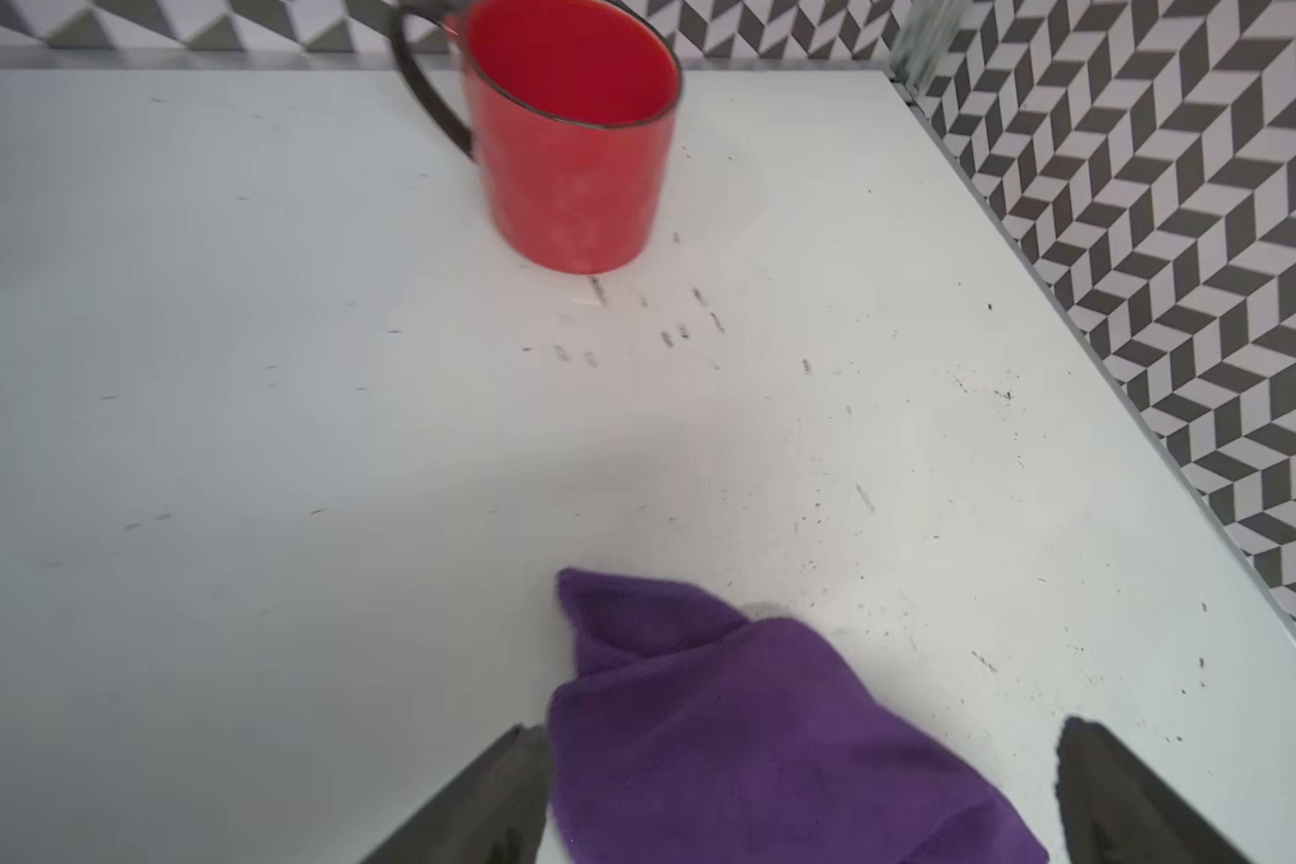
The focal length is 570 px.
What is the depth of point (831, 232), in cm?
39.2
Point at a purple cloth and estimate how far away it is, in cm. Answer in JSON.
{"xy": [762, 742], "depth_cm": 20.3}
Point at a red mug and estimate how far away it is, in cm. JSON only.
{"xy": [578, 136], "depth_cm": 22.8}
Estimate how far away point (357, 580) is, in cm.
20.6
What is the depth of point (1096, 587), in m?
0.321
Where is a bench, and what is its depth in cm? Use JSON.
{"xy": [255, 451], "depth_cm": 21.5}
